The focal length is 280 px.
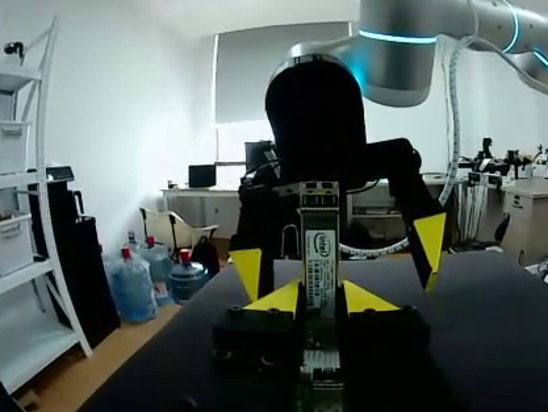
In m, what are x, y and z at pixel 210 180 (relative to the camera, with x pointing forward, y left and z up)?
(2.748, 0.642, 0.242)

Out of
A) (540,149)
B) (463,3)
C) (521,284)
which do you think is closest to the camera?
(463,3)

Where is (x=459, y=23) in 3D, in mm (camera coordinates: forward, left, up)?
(223, -217, 220)

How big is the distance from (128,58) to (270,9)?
1.492 m

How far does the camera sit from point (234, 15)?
2417mm

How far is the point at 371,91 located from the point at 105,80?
2287 millimetres

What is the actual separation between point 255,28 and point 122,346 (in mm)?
3325

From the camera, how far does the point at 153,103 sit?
2440 millimetres

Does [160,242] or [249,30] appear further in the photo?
[249,30]

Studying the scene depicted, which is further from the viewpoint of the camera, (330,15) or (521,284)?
(330,15)

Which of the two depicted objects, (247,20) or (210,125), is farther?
(210,125)

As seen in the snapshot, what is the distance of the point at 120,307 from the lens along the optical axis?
156.2 cm

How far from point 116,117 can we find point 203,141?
1.332 meters

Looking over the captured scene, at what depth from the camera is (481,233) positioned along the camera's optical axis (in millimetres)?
1901

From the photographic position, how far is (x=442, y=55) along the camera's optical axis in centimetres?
233.2

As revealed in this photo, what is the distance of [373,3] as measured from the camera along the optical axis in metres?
0.226

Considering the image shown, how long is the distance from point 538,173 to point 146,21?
14.035 feet

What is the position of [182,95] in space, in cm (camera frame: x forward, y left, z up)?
(290.1, 110.6, 123.1)

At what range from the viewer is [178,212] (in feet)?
9.777

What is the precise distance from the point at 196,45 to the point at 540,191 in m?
3.908

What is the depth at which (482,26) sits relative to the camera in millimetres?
228

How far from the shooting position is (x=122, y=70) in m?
1.947

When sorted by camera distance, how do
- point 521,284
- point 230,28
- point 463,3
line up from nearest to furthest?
point 463,3 < point 521,284 < point 230,28
